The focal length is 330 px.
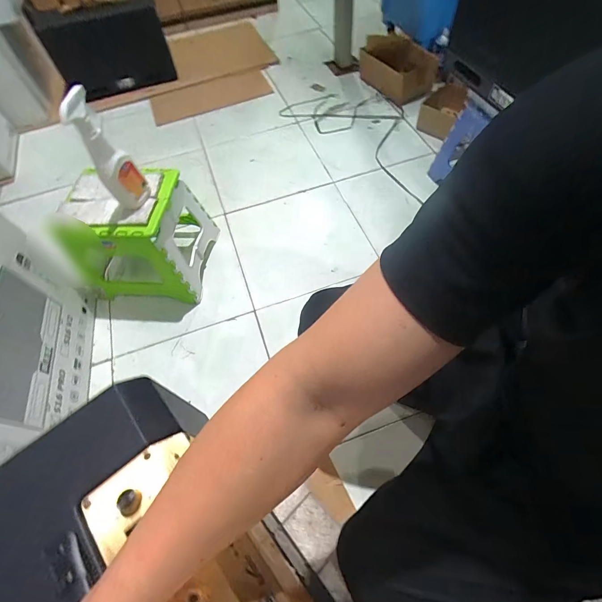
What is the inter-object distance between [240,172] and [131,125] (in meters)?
0.52

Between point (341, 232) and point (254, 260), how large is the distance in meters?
0.30

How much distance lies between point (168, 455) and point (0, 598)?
17.4 cm

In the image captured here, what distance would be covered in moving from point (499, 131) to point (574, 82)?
4.6 cm

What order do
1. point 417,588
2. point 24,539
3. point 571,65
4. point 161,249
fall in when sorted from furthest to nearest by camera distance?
point 161,249
point 417,588
point 24,539
point 571,65

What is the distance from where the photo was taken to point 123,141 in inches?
55.07

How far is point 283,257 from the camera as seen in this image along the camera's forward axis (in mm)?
1002

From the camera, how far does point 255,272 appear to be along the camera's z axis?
99.3 centimetres

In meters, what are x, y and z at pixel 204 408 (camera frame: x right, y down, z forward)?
(-0.240, 0.265, 0.816)

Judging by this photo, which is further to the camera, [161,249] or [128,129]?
[128,129]

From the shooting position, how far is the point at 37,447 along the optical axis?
0.38 meters

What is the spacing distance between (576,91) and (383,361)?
20.3 centimetres

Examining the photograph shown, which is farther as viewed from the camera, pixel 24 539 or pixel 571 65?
pixel 24 539

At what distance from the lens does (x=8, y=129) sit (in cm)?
129.5

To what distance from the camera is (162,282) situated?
89.5 centimetres

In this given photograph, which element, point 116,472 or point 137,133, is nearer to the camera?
point 116,472

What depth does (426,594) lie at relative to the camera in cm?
37.4

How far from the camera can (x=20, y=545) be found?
0.33 metres

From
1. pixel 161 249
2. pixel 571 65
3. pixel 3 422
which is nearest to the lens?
pixel 571 65

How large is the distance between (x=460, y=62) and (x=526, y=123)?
944mm

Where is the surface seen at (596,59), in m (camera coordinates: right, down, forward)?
(0.172, -0.140, 0.192)

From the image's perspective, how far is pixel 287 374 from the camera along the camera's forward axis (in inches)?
9.04

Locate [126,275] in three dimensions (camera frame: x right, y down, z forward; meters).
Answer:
(-0.529, -0.078, 1.001)
